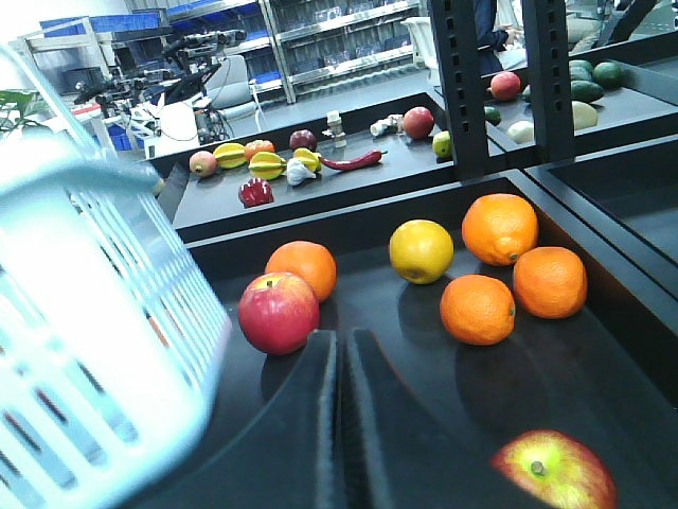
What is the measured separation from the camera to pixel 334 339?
0.381ft

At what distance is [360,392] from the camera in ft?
0.29

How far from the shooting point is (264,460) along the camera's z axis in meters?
0.07

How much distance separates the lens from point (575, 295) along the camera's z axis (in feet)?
1.74

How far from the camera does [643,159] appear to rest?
0.78 meters

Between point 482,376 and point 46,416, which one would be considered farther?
point 482,376

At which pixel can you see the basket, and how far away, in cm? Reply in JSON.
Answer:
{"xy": [106, 318], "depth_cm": 26.8}

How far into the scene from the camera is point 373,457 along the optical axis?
71 mm

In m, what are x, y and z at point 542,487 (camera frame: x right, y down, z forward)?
(0.119, 0.145, 0.309)

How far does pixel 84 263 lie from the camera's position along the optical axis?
0.844ft

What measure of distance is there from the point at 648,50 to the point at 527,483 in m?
1.57

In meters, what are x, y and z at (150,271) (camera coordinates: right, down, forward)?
(-0.132, 0.024, 0.370)

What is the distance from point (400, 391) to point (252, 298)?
525 mm

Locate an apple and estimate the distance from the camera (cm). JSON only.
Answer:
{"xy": [280, 312], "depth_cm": 59.0}

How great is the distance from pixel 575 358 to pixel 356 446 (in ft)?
1.55

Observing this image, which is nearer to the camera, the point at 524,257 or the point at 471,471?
the point at 471,471

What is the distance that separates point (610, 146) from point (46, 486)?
0.90 meters

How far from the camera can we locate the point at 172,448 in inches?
11.79

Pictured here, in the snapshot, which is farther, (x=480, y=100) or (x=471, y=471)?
(x=480, y=100)
